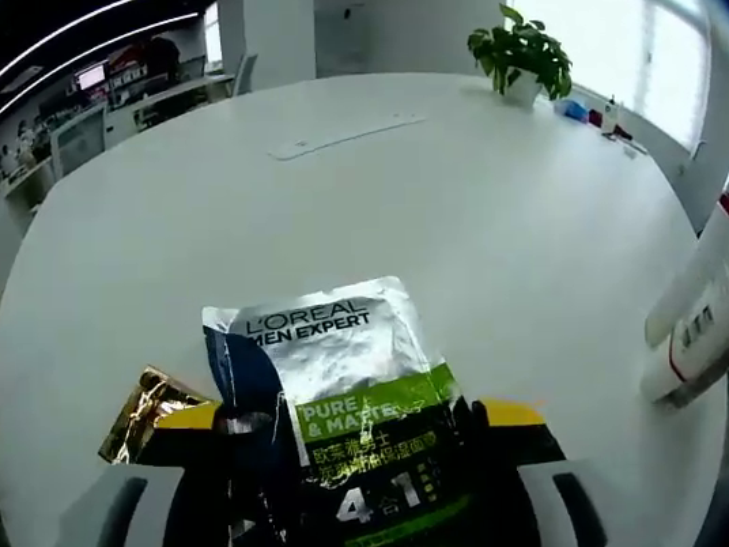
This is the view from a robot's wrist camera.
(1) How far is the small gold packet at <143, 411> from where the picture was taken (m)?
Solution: The small gold packet at <143, 411> sits about 0.105 m away.
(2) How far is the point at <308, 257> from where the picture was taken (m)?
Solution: The point at <308, 257> sits about 0.189 m away.
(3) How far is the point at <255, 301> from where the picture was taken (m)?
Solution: The point at <255, 301> sits about 0.162 m away.
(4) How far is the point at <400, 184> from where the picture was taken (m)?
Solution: The point at <400, 184> sits about 0.261 m away.
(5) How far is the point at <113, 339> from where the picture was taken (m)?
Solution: The point at <113, 339> sits about 0.133 m away.
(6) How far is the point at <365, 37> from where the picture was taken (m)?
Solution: The point at <365, 37> sits about 2.320 m away.
